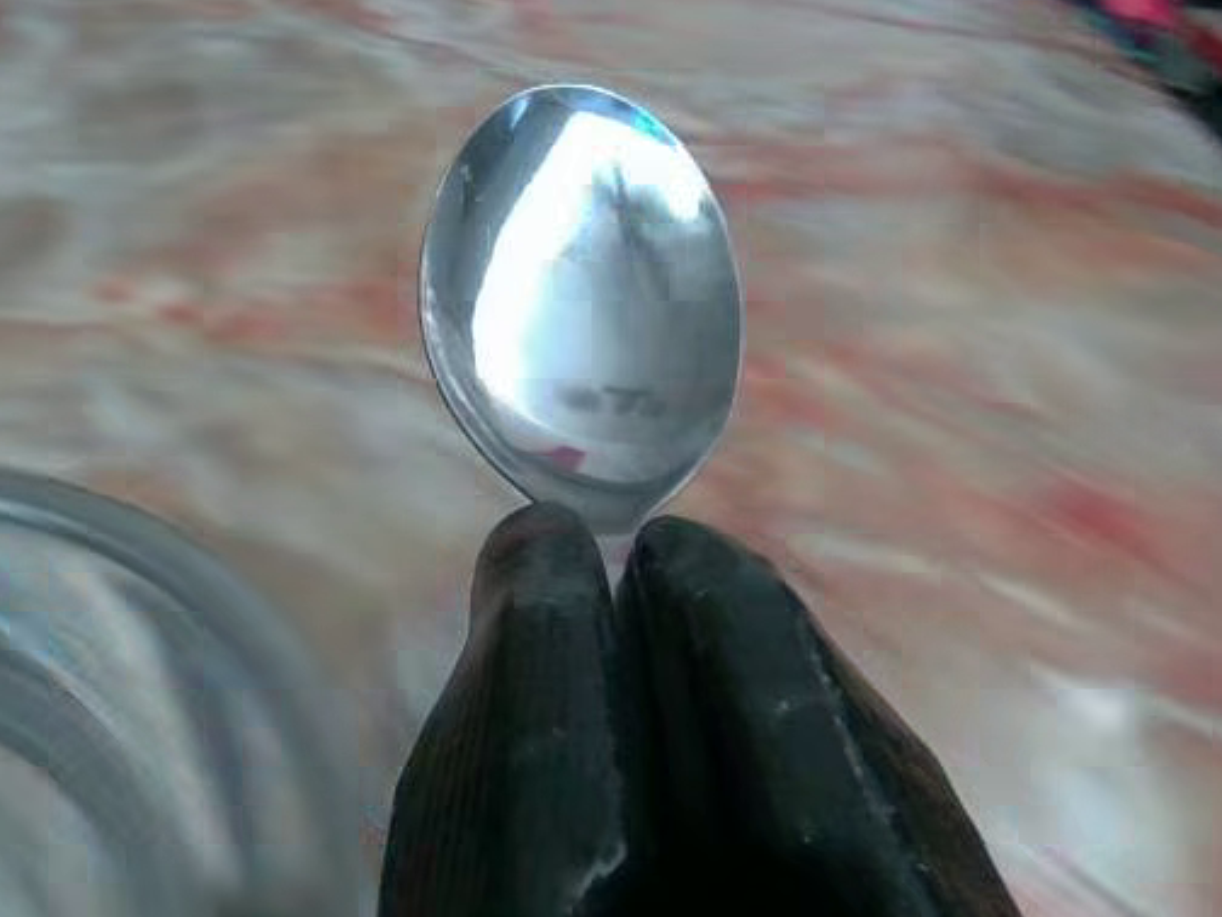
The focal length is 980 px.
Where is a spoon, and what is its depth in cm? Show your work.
Pixel: (583, 299)
Endpoints: (451, 168), (718, 436)
Span in pixels = sqrt((718 - 451)^2 + (436 - 168)^2) = 378 px
Actual span ≈ 4.8 cm
Depth = focal length * actual span / span in pixels = 980 * 4.8 / 378 = 12.4 cm
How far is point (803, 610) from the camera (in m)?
0.075
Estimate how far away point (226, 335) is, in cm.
26.8
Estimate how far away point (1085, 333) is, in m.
0.327
